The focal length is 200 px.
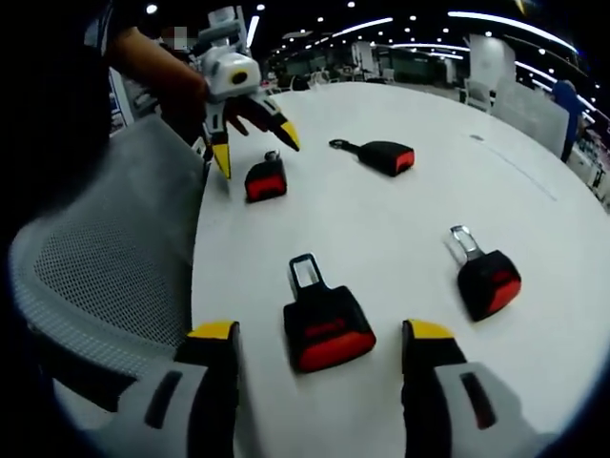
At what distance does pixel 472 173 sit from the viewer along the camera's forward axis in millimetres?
226

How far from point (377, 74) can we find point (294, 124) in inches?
225.52

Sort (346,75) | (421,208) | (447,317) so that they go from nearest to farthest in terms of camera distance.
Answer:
(447,317) < (421,208) < (346,75)

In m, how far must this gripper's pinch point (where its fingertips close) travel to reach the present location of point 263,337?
0.04

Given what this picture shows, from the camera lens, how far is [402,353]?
0.10m

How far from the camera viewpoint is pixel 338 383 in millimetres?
99

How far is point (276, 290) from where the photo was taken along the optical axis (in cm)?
15.4

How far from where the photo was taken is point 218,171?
34.7 centimetres

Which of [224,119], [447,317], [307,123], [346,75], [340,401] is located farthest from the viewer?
[346,75]

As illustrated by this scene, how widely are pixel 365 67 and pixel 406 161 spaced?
5.95 metres

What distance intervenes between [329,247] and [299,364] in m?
0.10

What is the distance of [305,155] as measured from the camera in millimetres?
322

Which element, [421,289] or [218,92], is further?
[218,92]

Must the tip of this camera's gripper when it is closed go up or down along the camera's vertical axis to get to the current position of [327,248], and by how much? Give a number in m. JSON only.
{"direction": "up", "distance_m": 0.049}

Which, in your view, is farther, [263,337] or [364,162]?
[364,162]

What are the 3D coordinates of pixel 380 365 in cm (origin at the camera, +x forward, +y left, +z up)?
(10.2, -4.4, -8.3)

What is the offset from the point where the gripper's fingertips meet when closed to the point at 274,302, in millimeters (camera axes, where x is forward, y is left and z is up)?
(21, 32, 9)

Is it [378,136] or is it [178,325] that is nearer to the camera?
[178,325]

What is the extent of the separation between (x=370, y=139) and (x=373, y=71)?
5.85 meters

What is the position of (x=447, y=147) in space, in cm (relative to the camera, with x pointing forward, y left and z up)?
(29.2, -25.8, 16.4)

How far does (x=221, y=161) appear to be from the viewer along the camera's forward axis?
0.799 feet

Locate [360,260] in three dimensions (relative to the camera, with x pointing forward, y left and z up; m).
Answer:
(0.162, -0.041, -0.021)

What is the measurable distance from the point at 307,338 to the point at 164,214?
0.807 ft

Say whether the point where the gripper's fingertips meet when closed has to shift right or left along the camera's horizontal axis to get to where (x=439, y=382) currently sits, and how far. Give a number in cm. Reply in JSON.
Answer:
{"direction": "right", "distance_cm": 4.3}

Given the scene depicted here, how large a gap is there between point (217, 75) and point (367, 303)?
31.2 cm

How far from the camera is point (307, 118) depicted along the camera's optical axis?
51.1 centimetres

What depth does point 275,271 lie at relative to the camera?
167 mm
